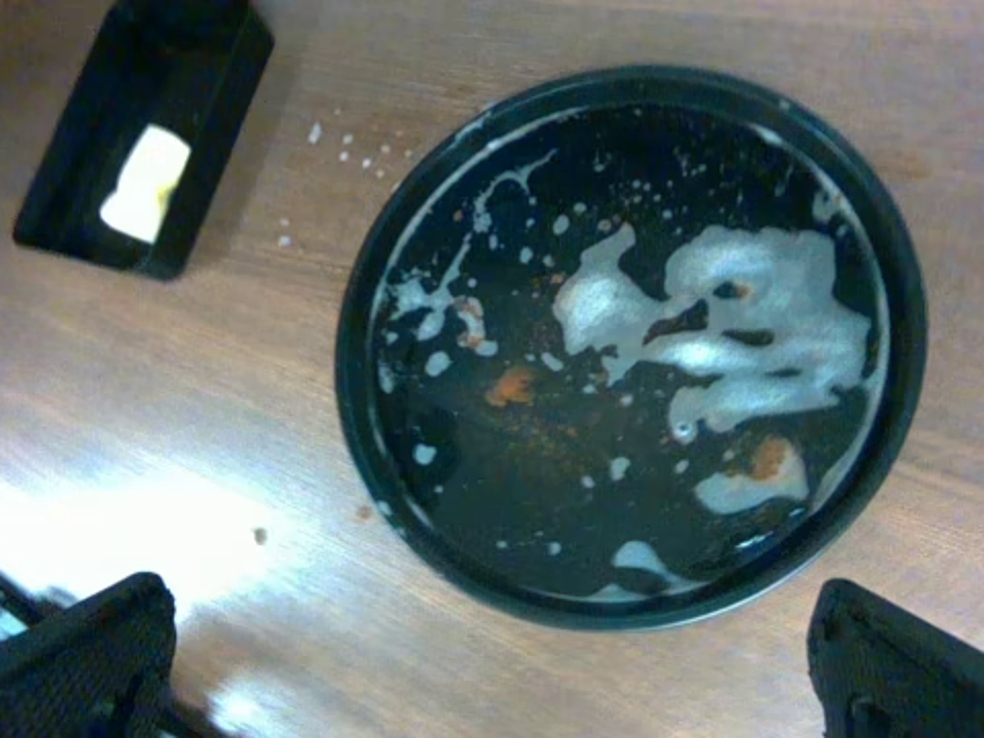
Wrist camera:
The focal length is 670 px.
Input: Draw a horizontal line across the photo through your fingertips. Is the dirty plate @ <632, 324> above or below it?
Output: above
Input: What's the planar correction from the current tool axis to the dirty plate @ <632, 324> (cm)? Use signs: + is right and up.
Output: +8.9, -8.0
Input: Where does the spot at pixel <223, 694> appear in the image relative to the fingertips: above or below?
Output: below
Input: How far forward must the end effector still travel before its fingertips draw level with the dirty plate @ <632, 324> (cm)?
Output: 32.5
